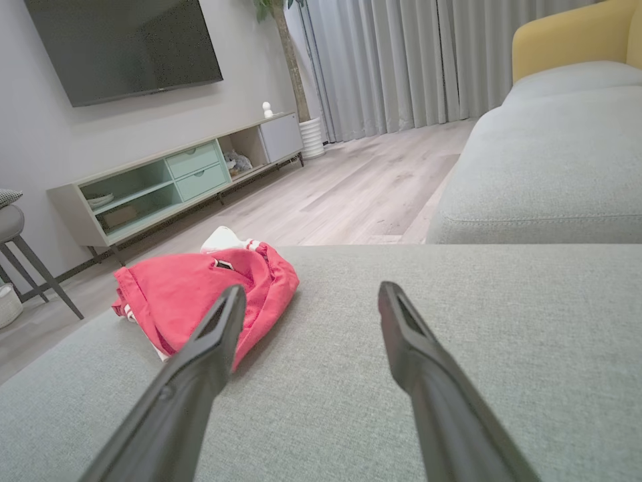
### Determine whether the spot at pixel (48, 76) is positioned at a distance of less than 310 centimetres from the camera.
yep

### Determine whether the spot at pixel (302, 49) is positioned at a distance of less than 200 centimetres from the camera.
nope

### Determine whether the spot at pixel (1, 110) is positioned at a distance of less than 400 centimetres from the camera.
yep

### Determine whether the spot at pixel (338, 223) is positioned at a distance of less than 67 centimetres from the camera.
nope

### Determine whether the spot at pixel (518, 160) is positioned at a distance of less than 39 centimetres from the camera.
nope

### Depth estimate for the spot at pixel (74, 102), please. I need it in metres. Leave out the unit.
1.82

